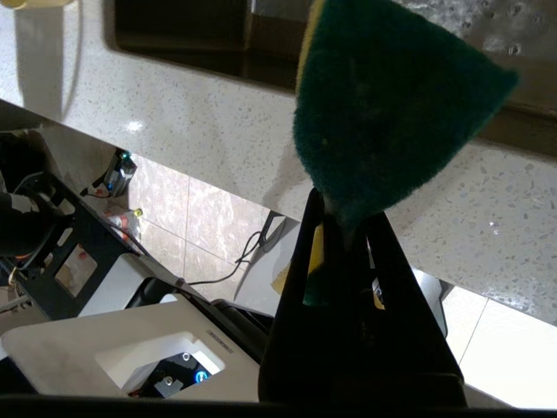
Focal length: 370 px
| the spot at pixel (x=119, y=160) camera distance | 1840 millimetres |
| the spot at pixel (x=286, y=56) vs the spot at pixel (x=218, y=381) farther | the spot at pixel (x=286, y=56) |
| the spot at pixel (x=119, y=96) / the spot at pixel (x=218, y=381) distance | 315 millimetres |
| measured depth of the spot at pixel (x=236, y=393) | 372 millimetres |
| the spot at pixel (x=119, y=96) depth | 415 millimetres |
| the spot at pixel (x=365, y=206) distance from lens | 98 millimetres |
